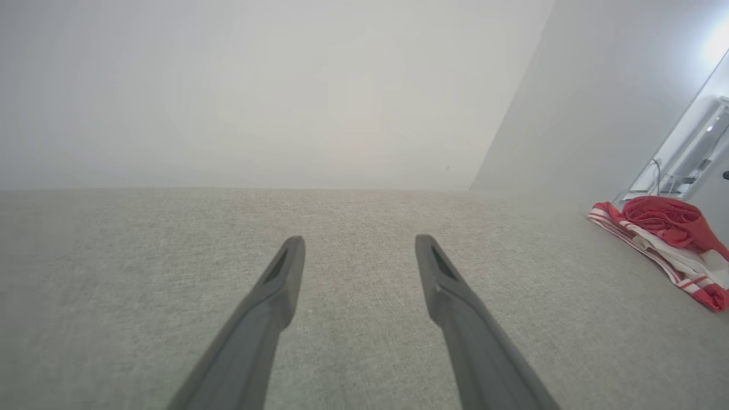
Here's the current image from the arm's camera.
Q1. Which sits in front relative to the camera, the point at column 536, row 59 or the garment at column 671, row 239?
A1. The garment at column 671, row 239.

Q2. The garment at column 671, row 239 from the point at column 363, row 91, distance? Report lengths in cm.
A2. 50.7 centimetres.

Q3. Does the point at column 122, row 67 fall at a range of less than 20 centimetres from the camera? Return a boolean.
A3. False

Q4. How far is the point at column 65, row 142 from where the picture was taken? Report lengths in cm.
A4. 37.2 centimetres.

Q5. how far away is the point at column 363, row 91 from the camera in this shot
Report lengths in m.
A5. 0.495 metres.

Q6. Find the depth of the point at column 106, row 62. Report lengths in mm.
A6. 344 millimetres.

